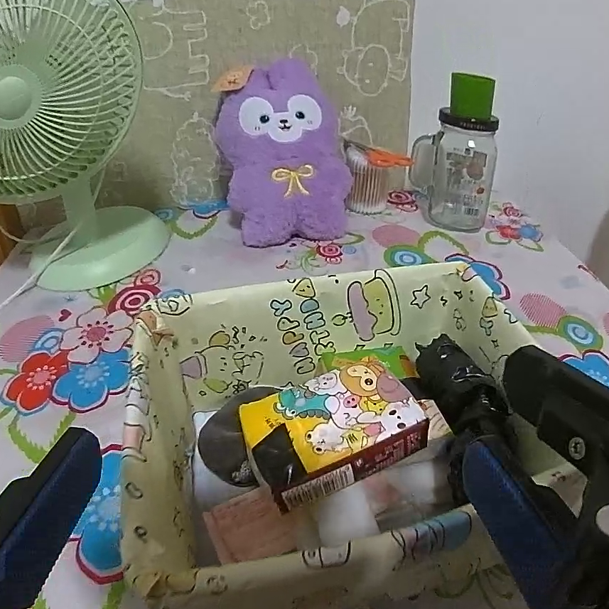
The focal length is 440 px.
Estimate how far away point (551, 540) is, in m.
0.062
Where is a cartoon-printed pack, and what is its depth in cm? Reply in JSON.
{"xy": [339, 429], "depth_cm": 17.9}
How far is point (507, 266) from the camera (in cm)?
42.8
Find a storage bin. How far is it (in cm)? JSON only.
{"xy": [296, 582], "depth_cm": 11.3}
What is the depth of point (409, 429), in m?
0.171
